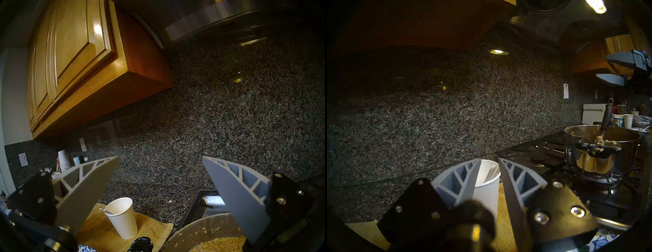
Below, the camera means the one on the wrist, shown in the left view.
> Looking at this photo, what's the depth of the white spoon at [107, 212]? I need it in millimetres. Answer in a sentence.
The white spoon at [107, 212] appears at a camera distance of 327 millimetres.
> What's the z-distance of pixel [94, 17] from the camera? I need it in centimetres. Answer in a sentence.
Looking through the camera, pixel [94, 17] is about 28.7 centimetres away.
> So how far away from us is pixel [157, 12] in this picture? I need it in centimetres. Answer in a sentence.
The z-distance from the camera to pixel [157, 12] is 34.3 centimetres.
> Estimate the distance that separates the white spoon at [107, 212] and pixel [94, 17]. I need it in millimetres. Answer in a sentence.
The estimated distance from pixel [94, 17] to the white spoon at [107, 212] is 563 millimetres.
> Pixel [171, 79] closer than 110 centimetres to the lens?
Yes.
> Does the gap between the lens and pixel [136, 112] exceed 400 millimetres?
Yes.
